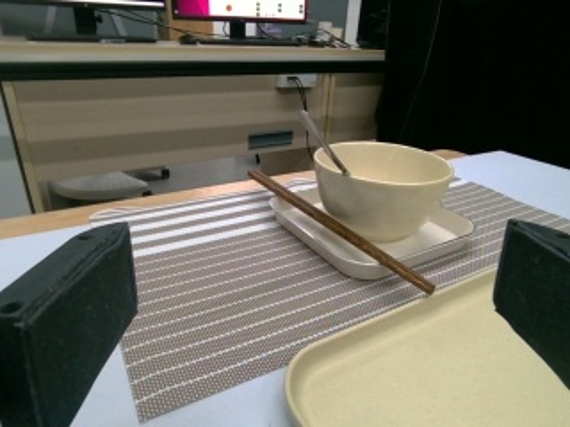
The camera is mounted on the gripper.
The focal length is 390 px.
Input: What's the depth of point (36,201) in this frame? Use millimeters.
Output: 1238mm
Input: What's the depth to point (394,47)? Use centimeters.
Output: 140.9cm
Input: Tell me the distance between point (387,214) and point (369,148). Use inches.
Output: 4.3in
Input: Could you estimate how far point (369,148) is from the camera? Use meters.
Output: 0.395m
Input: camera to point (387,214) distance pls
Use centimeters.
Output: 30.9cm
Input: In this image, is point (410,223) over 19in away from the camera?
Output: no
